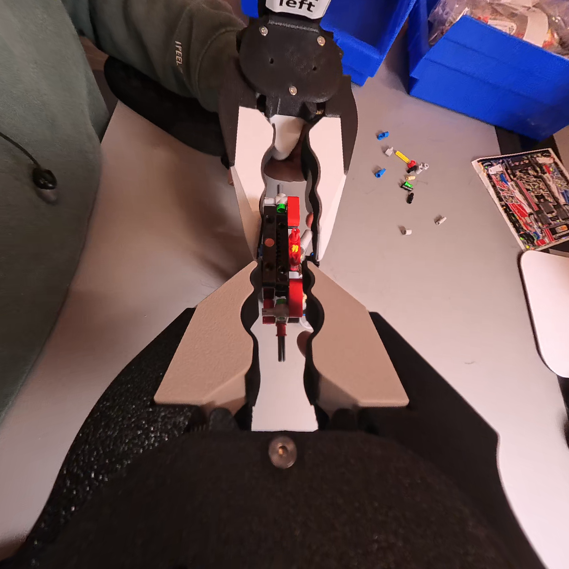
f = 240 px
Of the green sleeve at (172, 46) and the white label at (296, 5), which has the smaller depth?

the white label

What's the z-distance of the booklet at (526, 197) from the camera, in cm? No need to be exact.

38 centimeters

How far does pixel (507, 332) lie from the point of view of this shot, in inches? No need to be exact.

12 inches

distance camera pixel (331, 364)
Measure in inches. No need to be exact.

3 inches

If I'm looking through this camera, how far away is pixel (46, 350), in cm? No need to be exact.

20 centimeters

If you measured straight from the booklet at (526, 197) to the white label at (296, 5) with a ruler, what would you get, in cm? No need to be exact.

44 centimeters

